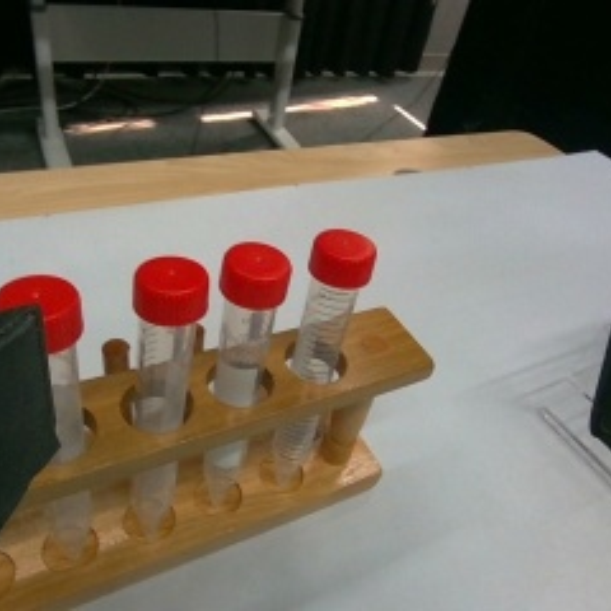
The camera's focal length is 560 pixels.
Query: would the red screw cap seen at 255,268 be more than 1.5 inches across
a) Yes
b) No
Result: b
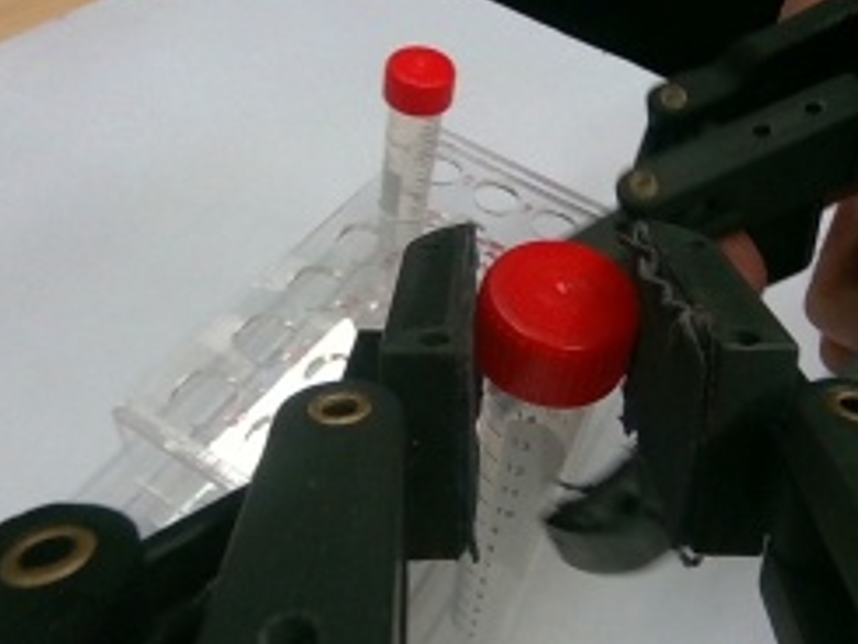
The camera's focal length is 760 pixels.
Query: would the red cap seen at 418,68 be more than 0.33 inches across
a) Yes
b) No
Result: a
